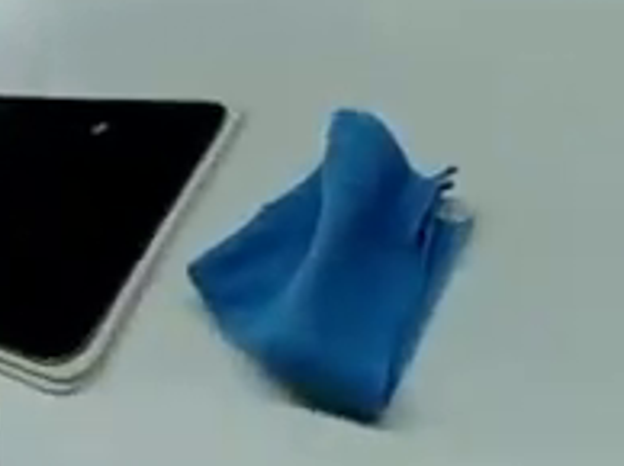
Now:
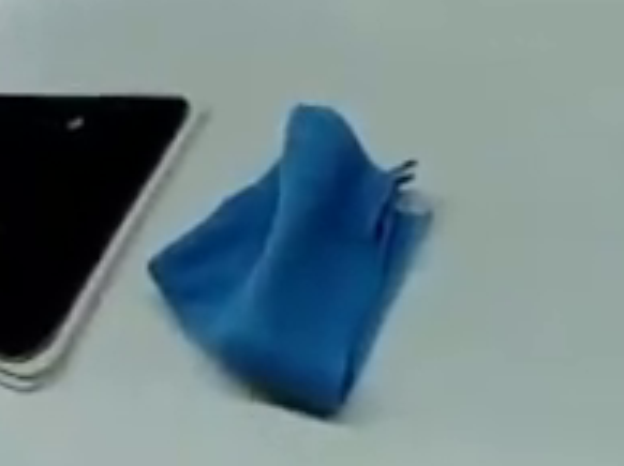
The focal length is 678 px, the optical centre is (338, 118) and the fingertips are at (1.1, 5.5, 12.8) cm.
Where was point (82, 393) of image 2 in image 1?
[119, 396]
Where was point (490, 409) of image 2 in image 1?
[529, 415]
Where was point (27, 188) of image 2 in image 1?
[57, 191]
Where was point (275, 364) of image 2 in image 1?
[316, 368]
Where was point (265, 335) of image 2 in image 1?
[308, 339]
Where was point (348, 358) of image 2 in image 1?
[391, 363]
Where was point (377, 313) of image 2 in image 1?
[420, 318]
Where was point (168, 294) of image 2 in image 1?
[208, 298]
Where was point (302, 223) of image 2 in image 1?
[345, 228]
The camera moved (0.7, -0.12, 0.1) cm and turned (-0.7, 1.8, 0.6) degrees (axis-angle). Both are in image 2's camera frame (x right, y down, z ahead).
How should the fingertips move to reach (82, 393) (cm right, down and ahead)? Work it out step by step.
Match in image 1: (119, 396)
Lens distortion: too large to triangulate
Depth ≈ 21.4 cm
Right of the camera ≈ -9.1 cm
Down from the camera ≈ 9.8 cm
From the fingertips = (right, down, depth) - fingertips = (-9.1, 9.8, 21.4) - (1.1, 5.5, 12.8) = (-10.2, 4.3, 8.6) cm
Between the fingers? no
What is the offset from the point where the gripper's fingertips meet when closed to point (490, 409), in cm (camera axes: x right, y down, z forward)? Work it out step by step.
Match in image 1: (529, 415)
Lens distortion: too large to triangulate
Depth ≈ 18.6 cm
Right of the camera ≈ 4.5 cm
Down from the camera ≈ 8.7 cm
From the fingertips = (right, down, depth) - fingertips = (4.5, 8.7, 18.6) - (1.1, 5.5, 12.8) = (3.4, 3.2, 5.8) cm
Between the fingers? no
